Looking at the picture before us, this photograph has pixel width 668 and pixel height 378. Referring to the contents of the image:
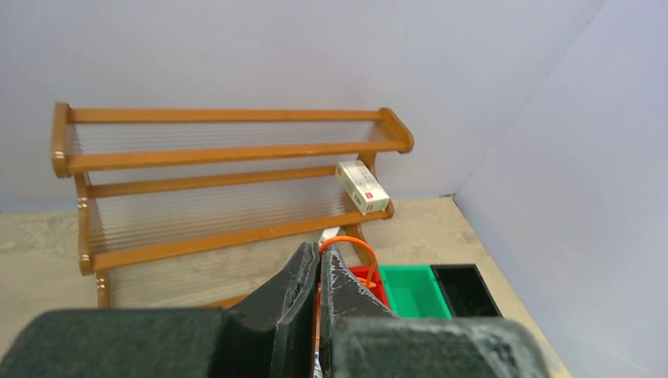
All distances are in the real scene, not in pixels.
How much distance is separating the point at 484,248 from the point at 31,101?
97.5cm

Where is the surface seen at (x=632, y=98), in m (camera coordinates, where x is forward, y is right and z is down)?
(0.639, 0.559, -0.180)

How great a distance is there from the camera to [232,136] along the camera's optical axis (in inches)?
20.99

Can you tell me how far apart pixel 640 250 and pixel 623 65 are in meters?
0.35

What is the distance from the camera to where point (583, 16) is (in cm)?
67.5

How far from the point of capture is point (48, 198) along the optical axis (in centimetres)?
60.6

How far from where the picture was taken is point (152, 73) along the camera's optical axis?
500 mm

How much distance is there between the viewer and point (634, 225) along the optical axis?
0.64 metres

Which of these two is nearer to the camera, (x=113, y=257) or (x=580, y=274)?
(x=113, y=257)

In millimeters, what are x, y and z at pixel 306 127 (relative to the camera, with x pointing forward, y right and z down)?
(592, -58, -112)

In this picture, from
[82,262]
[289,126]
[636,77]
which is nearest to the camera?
[82,262]

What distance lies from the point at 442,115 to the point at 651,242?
0.46m

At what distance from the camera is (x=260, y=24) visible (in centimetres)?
49.2

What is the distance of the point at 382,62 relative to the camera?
607 mm

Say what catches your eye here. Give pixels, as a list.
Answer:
- orange cable (358, 240)

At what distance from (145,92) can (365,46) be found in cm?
36.1

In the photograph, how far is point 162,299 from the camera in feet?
1.87

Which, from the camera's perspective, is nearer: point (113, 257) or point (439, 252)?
point (113, 257)
